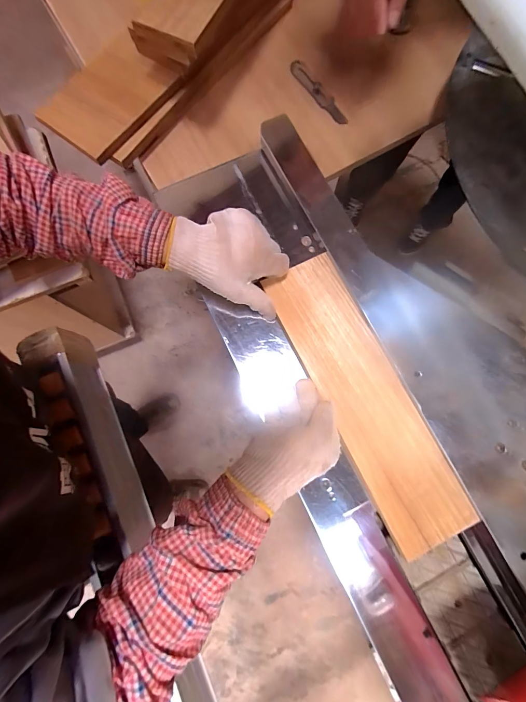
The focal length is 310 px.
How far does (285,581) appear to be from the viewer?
112.3cm

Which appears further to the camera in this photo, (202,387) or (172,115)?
(202,387)

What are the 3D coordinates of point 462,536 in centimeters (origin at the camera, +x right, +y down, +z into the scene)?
(24.0, 22.3, 36.7)

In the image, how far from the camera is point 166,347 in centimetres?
128.3

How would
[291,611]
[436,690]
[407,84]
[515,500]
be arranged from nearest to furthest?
[515,500] → [436,690] → [407,84] → [291,611]

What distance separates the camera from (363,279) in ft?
1.32

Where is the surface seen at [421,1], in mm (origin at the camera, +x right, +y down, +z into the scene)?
(286, -628, 549)

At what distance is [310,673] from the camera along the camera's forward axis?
1.04 m

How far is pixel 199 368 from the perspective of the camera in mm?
1269

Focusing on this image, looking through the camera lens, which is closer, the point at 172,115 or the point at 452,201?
the point at 172,115

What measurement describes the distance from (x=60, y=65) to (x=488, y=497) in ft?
6.82

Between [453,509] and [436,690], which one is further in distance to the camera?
[436,690]

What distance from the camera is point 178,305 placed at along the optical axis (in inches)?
52.43

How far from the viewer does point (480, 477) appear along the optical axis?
36.0 centimetres

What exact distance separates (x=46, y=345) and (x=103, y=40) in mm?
613

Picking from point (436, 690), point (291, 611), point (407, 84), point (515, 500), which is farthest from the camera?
point (291, 611)

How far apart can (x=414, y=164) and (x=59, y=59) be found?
1.66 meters

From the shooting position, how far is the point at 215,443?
4.029ft

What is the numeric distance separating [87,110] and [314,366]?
539mm

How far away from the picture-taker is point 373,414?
1.232 feet

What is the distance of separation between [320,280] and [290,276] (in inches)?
1.63

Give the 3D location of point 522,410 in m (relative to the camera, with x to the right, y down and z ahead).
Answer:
(0.315, 0.072, 0.371)

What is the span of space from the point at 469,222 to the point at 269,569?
156.2cm
